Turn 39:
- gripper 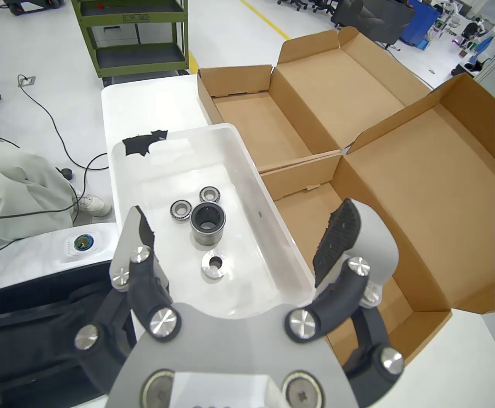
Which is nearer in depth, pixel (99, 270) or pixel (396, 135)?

pixel (396, 135)

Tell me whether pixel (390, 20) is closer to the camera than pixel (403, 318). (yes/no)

no

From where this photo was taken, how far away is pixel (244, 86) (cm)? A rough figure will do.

about 49 centimetres

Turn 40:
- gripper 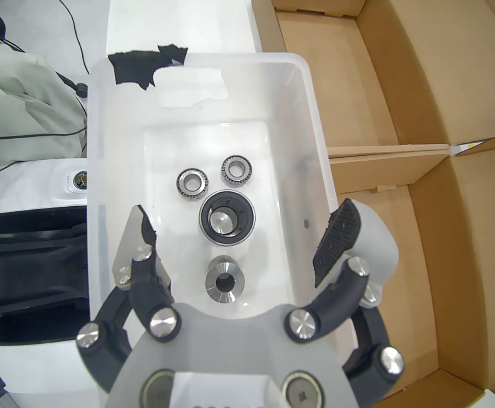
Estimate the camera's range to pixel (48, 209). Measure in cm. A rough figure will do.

about 41 centimetres

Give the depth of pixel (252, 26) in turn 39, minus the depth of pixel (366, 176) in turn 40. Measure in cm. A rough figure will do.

196 centimetres

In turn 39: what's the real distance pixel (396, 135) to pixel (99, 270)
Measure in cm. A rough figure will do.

about 79 centimetres

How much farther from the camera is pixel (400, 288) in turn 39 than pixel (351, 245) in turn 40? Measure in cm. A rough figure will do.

23 centimetres

